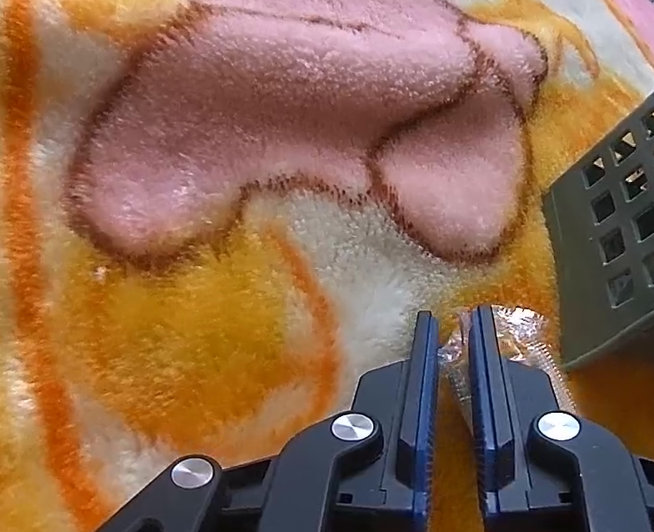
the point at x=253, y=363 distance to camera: 4.2 inches
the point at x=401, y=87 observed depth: 5.7 inches
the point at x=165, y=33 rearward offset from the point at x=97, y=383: 1.1 inches
